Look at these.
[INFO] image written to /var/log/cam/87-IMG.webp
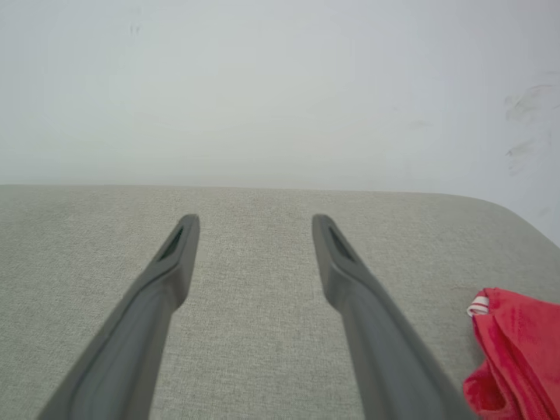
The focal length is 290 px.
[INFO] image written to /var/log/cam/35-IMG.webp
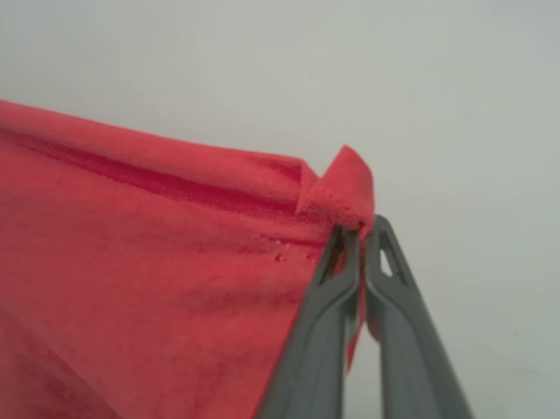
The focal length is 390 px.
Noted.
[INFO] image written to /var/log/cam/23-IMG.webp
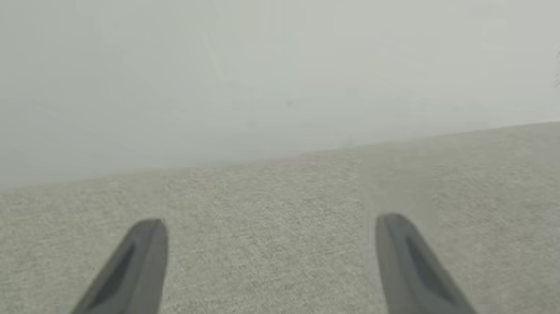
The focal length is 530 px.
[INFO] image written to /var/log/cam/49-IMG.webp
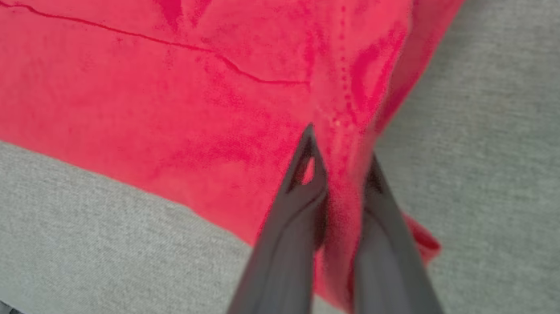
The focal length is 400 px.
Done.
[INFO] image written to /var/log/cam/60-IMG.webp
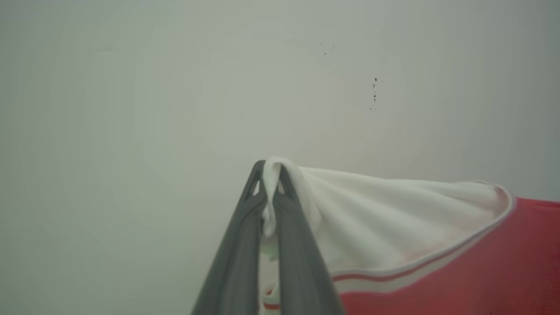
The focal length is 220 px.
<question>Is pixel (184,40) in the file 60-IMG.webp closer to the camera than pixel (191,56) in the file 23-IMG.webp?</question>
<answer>yep</answer>
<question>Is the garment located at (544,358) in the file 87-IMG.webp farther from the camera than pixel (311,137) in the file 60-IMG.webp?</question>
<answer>nope</answer>
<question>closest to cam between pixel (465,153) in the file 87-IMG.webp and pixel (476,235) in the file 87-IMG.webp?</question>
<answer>pixel (476,235) in the file 87-IMG.webp</answer>
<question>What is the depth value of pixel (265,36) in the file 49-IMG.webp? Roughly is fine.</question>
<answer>about 127 millimetres</answer>
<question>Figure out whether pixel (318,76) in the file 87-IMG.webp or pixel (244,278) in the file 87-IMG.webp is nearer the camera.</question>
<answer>pixel (244,278) in the file 87-IMG.webp</answer>
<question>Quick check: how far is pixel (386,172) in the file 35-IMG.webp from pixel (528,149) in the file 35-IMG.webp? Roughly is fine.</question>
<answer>about 129 millimetres</answer>
